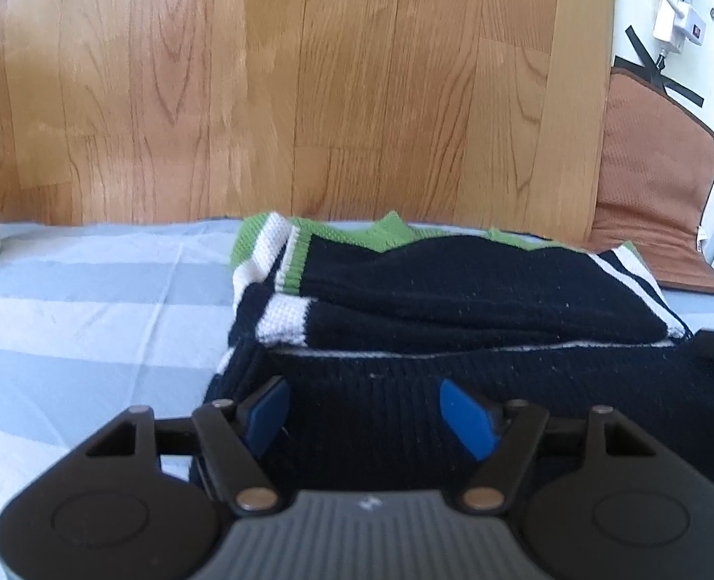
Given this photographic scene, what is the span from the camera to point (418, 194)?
392mm

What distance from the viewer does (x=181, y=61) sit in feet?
0.946

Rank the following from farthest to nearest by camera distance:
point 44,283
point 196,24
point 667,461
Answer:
point 196,24, point 44,283, point 667,461

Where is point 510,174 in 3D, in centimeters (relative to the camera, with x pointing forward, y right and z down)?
(38.7, 16.9, -12.9)

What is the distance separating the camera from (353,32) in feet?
0.983

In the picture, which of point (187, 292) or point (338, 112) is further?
point (338, 112)

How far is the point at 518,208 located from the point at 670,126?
0.286 m

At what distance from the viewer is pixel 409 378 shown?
160mm

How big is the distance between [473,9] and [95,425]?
444 millimetres

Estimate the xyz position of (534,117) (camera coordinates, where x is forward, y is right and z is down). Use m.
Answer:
(0.354, 0.191, -0.188)

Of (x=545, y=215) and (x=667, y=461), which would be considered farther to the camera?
(x=545, y=215)

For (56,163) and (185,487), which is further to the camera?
(56,163)

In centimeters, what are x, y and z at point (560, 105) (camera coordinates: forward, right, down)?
(34.6, 22.4, -20.5)

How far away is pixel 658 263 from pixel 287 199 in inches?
17.68

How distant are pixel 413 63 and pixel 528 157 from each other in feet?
0.538

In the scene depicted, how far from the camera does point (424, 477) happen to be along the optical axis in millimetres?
120

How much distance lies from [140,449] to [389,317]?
0.463 ft

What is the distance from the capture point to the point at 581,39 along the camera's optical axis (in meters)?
0.305

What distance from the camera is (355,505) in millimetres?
56

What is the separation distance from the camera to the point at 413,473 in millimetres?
121

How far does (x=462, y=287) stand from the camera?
0.633 ft

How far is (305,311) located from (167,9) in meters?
0.317

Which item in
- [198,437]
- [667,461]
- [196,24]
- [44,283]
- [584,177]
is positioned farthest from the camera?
[584,177]
